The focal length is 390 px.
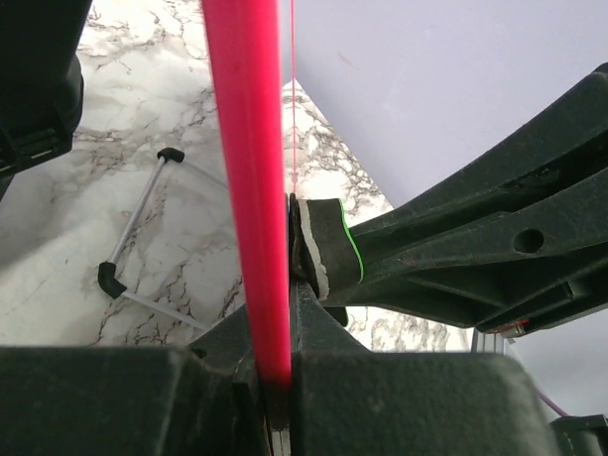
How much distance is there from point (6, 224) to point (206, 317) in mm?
145

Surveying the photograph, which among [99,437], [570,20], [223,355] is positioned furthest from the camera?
[570,20]

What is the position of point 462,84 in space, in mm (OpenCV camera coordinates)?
(231, -209, 565)

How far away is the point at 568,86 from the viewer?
51.3cm

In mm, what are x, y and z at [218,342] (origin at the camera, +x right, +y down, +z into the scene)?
(-18, 24, 82)

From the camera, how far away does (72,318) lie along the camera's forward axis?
0.237 metres

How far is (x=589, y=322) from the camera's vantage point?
2.047 ft

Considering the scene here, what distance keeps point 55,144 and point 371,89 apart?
538 mm

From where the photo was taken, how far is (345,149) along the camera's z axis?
631 millimetres

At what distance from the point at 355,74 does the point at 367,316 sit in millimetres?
390

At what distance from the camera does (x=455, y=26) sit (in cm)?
54.0

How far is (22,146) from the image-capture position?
151 millimetres

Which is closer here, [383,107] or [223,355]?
[223,355]

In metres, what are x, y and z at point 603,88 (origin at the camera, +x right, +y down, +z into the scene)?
(0.095, -0.044, 0.122)

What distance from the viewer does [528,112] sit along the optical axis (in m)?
0.544

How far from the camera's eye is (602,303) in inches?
5.55

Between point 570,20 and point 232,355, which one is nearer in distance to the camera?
point 232,355

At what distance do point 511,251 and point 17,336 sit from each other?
25.0cm

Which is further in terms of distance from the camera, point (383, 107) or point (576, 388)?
point (576, 388)

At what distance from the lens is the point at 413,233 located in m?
0.149

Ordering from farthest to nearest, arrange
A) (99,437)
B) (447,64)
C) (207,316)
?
1. (447,64)
2. (207,316)
3. (99,437)

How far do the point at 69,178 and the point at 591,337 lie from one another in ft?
2.517

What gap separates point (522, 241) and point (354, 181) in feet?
1.547
